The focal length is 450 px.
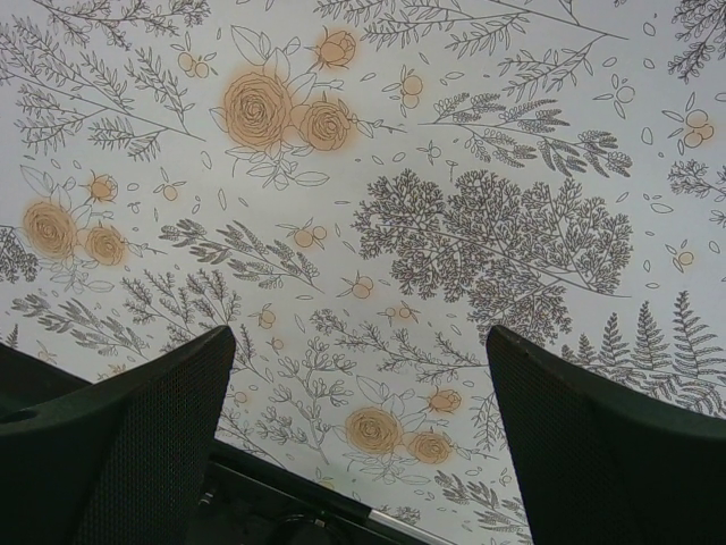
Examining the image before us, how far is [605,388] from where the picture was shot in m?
0.091

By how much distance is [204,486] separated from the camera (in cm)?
34.8

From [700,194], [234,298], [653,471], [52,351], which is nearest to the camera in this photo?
[653,471]

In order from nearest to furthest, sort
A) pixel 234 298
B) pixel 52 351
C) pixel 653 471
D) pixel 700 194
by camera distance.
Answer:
pixel 653 471, pixel 700 194, pixel 234 298, pixel 52 351

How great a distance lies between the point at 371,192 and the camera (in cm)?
25.7

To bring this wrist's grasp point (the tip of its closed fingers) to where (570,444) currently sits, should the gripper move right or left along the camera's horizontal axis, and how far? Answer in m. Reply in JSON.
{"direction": "right", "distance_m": 0.043}

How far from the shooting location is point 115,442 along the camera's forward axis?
79 millimetres

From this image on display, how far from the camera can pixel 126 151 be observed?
0.898 feet

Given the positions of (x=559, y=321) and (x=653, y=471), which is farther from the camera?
(x=559, y=321)

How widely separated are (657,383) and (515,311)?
9.6 centimetres

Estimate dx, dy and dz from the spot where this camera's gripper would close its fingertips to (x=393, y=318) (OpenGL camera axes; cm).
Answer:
(2.0, -0.7, -13.1)

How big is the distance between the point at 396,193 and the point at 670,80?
5.74 inches

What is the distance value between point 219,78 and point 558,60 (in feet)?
0.596

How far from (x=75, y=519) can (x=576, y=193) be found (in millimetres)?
248

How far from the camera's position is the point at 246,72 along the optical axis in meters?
0.247

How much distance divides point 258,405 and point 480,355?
16.0cm

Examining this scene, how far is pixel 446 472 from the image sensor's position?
0.311 metres

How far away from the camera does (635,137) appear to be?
226mm

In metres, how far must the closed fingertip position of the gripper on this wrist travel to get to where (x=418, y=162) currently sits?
0.132

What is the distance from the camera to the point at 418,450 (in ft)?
1.012

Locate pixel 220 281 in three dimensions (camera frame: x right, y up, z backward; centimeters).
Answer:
(-9.3, -0.2, -29.2)

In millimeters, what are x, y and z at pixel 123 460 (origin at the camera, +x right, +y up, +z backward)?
(-44, -34, -81)

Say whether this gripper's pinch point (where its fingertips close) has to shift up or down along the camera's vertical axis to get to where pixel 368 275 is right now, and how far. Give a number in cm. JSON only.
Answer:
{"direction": "up", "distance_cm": 2.0}

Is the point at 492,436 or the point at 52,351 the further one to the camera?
the point at 52,351

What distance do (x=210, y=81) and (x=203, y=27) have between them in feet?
0.089

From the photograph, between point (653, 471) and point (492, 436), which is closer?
point (653, 471)

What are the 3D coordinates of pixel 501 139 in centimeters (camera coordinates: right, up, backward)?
(7.4, 7.4, -23.7)
